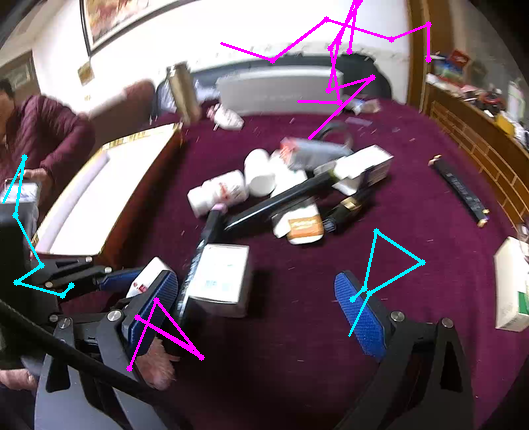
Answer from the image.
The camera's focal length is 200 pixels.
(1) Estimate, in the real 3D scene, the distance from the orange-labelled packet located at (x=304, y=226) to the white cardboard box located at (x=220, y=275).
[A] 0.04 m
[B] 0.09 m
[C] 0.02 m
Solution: B
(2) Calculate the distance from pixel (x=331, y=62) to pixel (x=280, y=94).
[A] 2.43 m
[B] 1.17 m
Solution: B
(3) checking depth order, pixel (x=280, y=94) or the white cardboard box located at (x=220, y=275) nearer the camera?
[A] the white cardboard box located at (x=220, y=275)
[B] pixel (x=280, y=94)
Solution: A
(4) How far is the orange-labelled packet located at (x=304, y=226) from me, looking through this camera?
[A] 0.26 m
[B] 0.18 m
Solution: B
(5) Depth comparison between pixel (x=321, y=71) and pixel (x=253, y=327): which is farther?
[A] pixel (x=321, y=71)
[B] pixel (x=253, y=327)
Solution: A
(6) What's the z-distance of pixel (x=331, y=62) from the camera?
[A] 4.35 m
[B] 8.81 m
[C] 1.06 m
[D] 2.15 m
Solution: C
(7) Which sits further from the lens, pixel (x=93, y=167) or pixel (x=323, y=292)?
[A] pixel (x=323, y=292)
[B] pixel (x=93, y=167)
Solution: B
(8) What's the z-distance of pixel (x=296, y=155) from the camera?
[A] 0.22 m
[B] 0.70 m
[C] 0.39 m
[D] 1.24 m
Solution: A
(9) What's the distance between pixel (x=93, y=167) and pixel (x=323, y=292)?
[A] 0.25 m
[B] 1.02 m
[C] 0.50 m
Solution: C
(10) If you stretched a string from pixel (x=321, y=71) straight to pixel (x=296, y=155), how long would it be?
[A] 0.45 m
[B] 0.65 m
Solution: A
